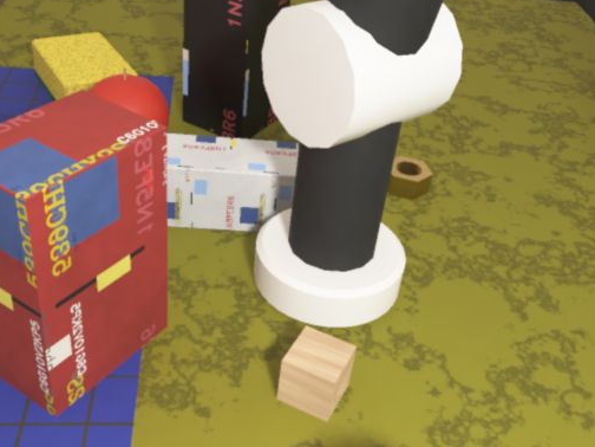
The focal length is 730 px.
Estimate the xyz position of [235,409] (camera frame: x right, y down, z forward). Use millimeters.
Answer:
(-38, 115, 448)

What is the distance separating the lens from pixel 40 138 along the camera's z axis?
0.38 meters

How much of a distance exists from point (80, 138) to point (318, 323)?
0.21 meters

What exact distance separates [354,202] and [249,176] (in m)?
0.12

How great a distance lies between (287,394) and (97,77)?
1.314ft

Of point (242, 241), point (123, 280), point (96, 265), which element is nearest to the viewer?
point (96, 265)

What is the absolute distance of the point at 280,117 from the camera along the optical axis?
0.46m

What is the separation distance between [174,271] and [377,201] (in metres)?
0.17

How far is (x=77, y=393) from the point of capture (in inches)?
17.21

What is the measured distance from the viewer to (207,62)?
2.239 ft

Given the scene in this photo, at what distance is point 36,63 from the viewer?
766mm

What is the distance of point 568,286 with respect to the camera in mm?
581

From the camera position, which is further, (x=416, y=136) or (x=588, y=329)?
(x=416, y=136)

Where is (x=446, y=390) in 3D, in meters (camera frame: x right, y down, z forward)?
(0.098, 0.110, 0.478)

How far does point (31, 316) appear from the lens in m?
0.39

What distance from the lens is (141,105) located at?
629mm

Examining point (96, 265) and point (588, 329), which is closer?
point (96, 265)
